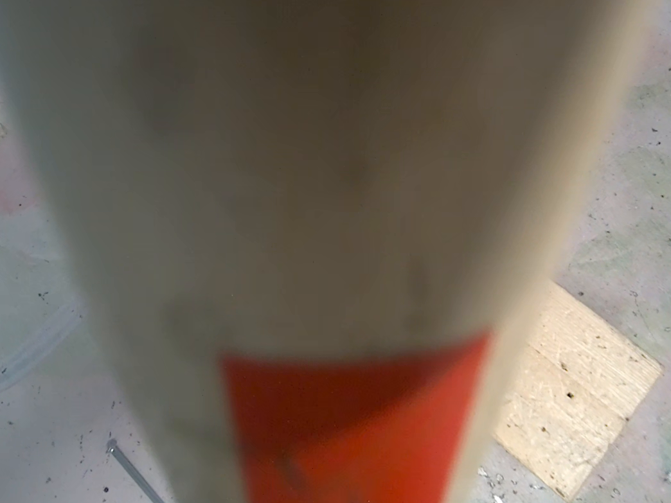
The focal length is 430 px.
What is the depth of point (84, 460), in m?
0.275
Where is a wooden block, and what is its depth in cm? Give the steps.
Location: (585, 379)
Endpoints: (514, 456), (608, 324)
Apparent span = √((608 - 514)² + (456 - 324)²) = 162 px
True span ≈ 7.5 cm
Distance = focal length × true span / apparent span = 430 × 7.5 / 162 = 19.9 cm
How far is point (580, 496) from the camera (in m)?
0.236
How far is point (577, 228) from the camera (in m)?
0.259
